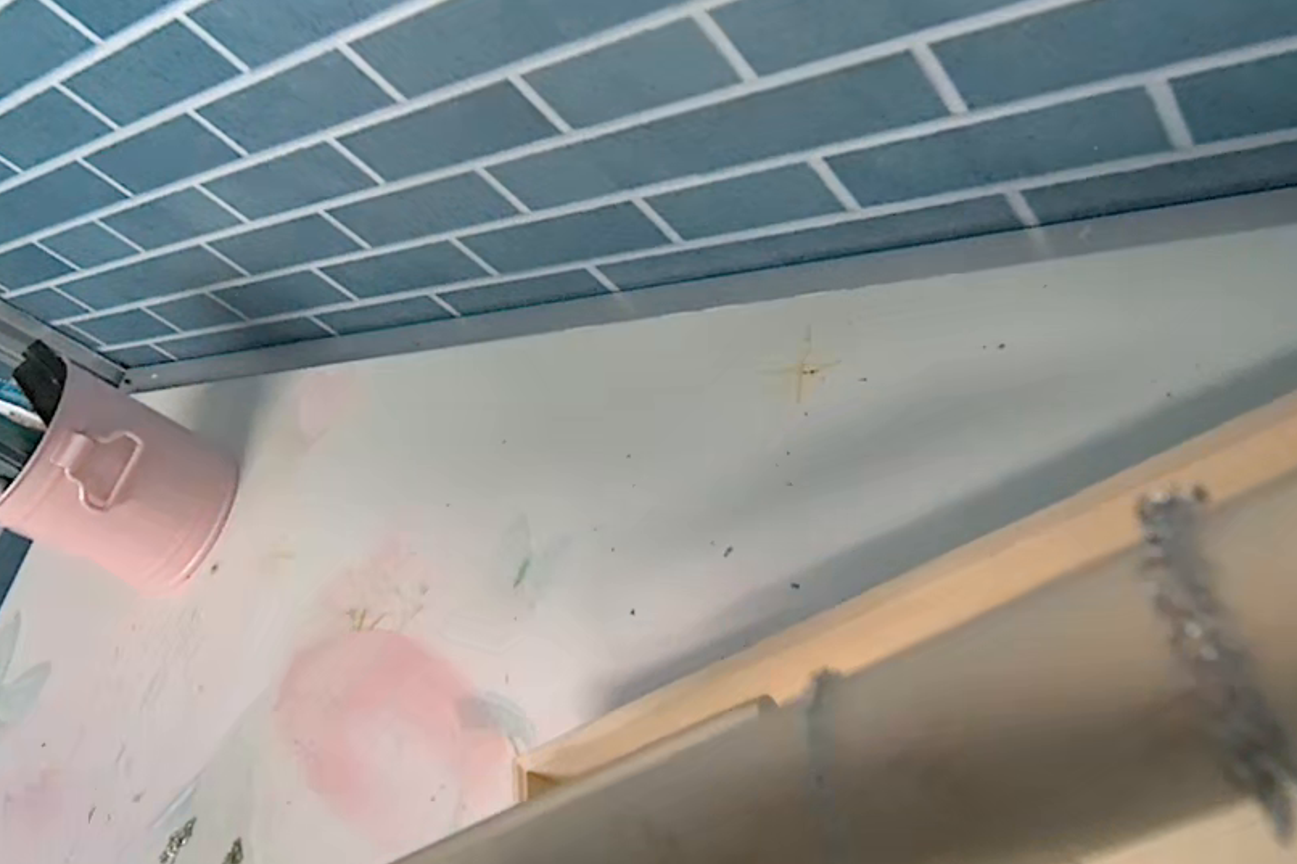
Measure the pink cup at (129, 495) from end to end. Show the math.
Physical size ≈ 11.2 cm
Edges: (38, 448), (215, 540)
Size in the image = √((215 - 38)² + (540 - 448)²) = 199 px
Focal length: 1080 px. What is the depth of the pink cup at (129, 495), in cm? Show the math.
Depth = focal length × physical size / size in the image = 1080 × 11.2 / 199 = 60.8 cm
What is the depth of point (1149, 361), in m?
0.354
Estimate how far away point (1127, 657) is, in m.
0.080
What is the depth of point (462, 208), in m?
0.540
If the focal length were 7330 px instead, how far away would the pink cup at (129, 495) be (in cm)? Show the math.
Depth = focal length × physical size / size in the image = 7330 × 11.2 / 199 = 412.5 cm
